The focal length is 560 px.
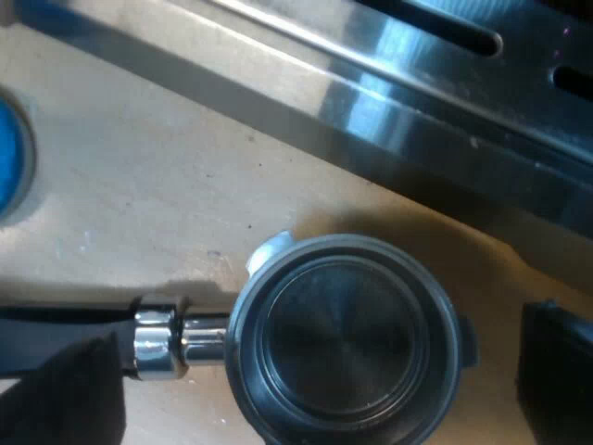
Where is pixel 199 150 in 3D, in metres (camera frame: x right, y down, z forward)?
(-0.035, -0.027, 0.186)

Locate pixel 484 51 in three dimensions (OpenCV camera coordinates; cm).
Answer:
(3.8, -3.9, 12.2)

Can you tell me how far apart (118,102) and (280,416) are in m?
0.114

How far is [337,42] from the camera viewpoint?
12.5cm

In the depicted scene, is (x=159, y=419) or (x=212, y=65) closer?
(x=212, y=65)

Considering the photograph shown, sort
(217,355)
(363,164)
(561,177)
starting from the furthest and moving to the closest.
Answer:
1. (217,355)
2. (363,164)
3. (561,177)

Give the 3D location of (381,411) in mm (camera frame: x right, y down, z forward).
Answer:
(21, 48, 154)

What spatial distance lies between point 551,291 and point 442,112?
0.083 metres

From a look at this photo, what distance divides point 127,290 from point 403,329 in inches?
3.69

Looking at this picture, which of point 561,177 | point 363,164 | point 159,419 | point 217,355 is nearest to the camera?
point 561,177

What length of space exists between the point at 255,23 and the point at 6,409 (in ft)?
0.300

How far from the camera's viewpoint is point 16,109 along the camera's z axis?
0.630ft

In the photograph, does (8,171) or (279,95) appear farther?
(8,171)

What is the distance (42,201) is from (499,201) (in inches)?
5.82

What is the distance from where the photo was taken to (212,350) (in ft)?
0.547

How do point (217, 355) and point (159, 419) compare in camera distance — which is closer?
point (217, 355)

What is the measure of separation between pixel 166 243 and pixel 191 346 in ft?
0.129

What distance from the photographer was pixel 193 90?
0.155 m

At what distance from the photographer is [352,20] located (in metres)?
0.124

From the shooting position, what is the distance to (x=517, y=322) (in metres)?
0.176

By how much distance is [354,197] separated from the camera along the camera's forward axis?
181 mm

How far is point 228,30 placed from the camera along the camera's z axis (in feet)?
0.423

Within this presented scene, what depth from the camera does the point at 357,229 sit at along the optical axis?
18.1 centimetres
